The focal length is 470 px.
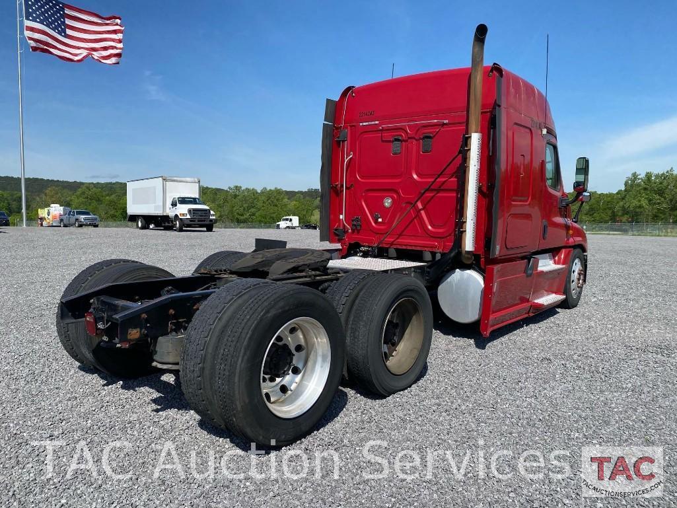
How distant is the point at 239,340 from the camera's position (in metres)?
2.62

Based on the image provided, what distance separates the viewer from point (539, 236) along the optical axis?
19.2 ft

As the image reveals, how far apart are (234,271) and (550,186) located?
13.8ft

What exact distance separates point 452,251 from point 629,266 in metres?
11.1

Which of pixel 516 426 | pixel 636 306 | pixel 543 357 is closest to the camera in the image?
pixel 516 426

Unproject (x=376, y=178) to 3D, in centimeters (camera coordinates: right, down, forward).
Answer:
(47, -93, 577)

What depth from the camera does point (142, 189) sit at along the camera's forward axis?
32.6 m

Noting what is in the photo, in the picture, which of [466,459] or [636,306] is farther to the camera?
[636,306]

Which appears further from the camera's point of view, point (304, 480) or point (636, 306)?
point (636, 306)

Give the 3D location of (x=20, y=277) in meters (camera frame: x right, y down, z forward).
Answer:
(-6.12, 0.46, 9.09)

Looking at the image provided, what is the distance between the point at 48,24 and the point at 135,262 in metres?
20.8

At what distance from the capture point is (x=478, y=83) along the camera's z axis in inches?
185

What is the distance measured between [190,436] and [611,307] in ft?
22.5

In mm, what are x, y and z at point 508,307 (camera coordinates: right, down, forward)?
(1884, 594, 5250)

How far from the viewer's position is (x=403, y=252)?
5785 mm

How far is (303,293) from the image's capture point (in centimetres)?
297

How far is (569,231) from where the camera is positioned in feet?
22.5

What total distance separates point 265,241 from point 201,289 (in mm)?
1640

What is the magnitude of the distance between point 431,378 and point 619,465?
161 cm

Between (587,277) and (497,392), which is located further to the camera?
(587,277)

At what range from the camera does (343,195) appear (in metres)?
6.14

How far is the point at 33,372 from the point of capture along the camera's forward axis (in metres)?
4.01

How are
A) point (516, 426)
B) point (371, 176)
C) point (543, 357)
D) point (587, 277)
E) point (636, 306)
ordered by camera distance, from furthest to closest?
1. point (587, 277)
2. point (636, 306)
3. point (371, 176)
4. point (543, 357)
5. point (516, 426)
